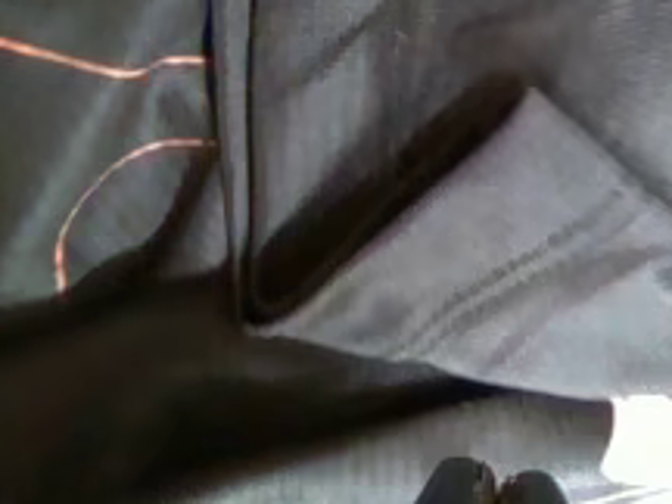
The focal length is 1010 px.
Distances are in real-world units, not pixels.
Input: how far away is the spot at 648,328 from the spot at 256,287
Output: 5.6 cm.
Input: How far does the camera sit from the spot at 303,147?
Output: 13.2 cm.
Input: For this image, is the spot at 598,493 less than 49 cm away from the camera? Yes or no?
Output: Yes.
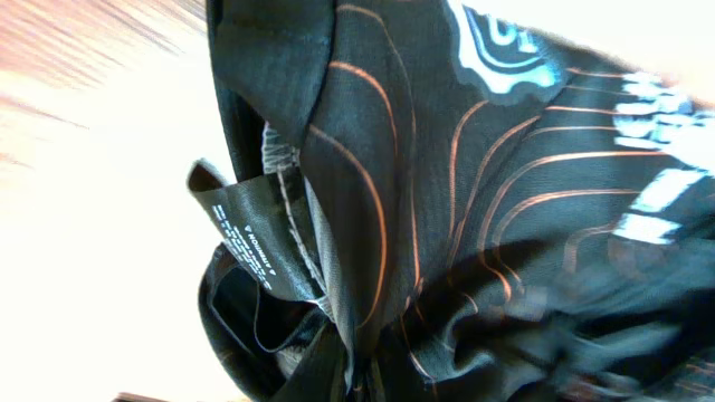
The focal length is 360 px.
Input: how far away is the spot at 117,25 from the spot at 190,64
Output: 2.3 cm.
Input: How far does the camera sit from the spot at 31,218?
Output: 15.4 cm.
Input: For this image, is the spot at 190,64 less than 8 cm away from the camera? Yes or no?
Output: No.
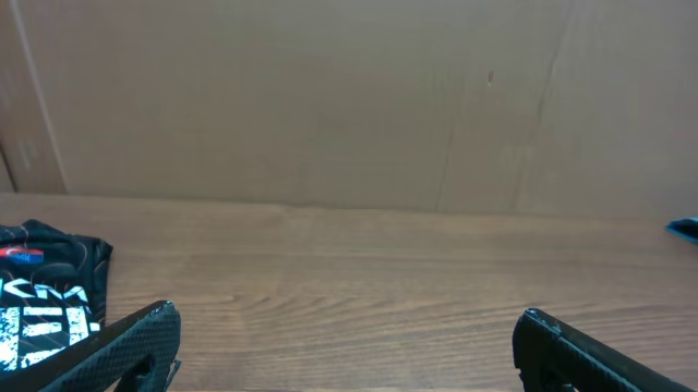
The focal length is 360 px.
Input: how far away is the spot at 509,87 from the spot at 658,34
Output: 24.2 cm.
Input: How far does the camera sit from the spot at 658,34?
Output: 55.7 cm.
Input: For this image, is the spot at 536,341 less than 3.7 cm away from the camera? Yes or no?
Output: No.
